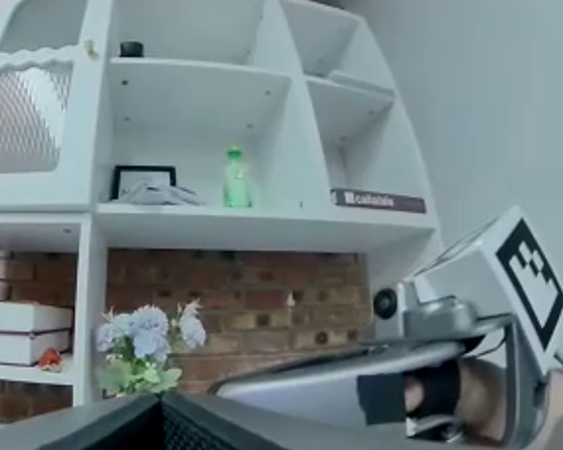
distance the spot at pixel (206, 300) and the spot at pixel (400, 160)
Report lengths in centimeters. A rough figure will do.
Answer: Around 59 centimeters, point to point.
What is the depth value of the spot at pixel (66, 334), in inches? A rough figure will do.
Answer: The spot at pixel (66, 334) sits about 19 inches away.
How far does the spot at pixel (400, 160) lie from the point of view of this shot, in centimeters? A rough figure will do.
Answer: I'd estimate 77 centimeters.
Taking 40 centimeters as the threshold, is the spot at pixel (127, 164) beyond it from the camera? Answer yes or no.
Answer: yes
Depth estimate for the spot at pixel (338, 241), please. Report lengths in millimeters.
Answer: Maybe 723 millimeters.
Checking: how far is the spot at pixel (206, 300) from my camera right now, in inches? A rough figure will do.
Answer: Estimated at 28 inches.
